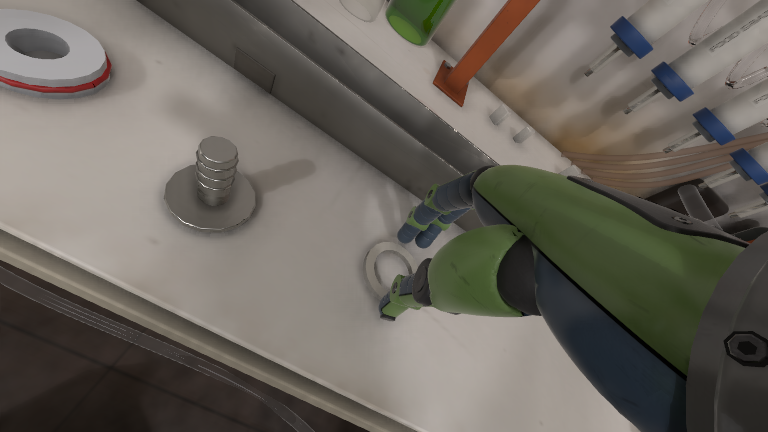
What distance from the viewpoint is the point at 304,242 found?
0.199 metres

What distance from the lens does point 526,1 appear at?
34.4 cm

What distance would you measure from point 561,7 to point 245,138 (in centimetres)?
51.5

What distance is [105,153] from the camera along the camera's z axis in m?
0.162

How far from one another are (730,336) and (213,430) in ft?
3.525

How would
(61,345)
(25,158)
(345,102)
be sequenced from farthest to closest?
1. (61,345)
2. (345,102)
3. (25,158)

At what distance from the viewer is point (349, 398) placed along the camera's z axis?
7.04 inches

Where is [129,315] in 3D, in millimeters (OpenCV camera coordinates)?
(-139, 55, 154)

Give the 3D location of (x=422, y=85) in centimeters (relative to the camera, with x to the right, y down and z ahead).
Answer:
(5.6, -19.1, 41.1)

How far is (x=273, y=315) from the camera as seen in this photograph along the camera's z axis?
166 mm

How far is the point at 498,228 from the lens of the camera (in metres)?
0.084

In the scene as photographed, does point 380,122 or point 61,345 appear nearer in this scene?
point 380,122

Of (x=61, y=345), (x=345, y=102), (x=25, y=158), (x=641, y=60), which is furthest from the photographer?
(x=61, y=345)

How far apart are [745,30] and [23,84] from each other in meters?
0.599

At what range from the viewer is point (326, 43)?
0.259m

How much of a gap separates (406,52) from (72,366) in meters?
1.066

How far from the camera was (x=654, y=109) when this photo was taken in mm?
494

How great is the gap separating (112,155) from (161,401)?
90.9 cm

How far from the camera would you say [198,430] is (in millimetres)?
764

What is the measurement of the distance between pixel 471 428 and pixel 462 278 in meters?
0.172

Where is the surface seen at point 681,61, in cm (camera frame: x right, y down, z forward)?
(35.1, -18.2, 33.2)

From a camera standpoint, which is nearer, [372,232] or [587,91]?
[372,232]

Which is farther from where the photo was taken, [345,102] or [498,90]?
[498,90]
